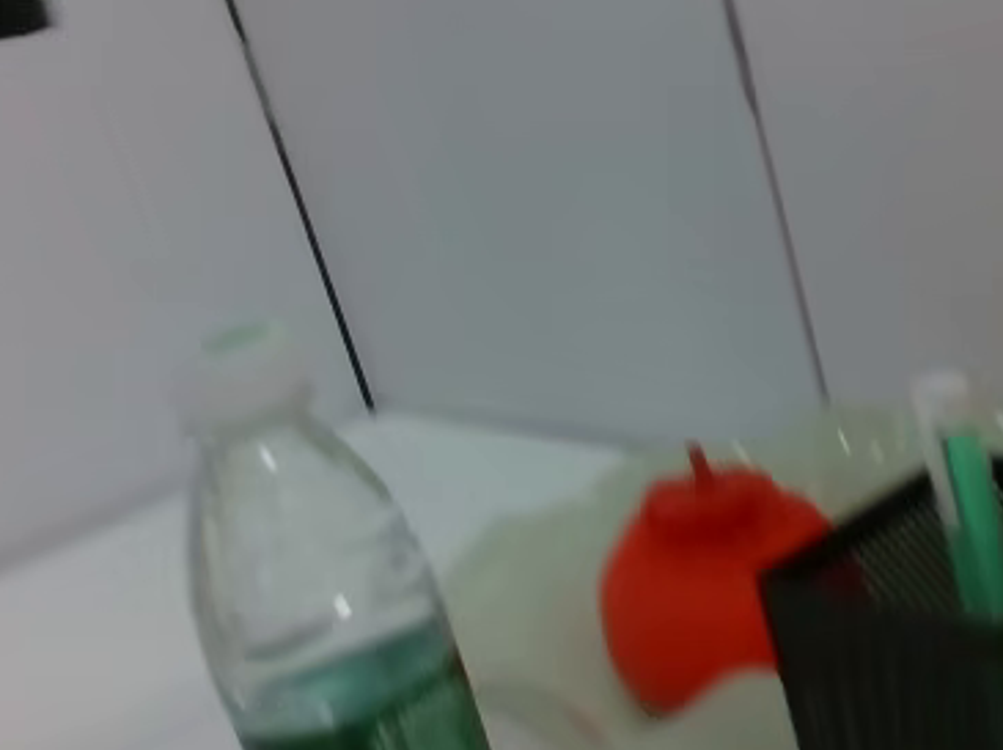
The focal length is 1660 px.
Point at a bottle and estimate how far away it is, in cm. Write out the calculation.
Position in the image: (317, 600)
Edge pixels: (220, 693), (444, 618)
Span in pixels = √((444 − 220)² + (693 − 618)²) = 236 px
Real span ≈ 5.7 cm
Distance from the camera = focal length × real span / span in pixels = 1660 × 5.7 / 236 = 40.1 cm
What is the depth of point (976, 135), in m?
0.570
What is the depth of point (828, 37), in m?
0.604
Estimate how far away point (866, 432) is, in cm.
60.8
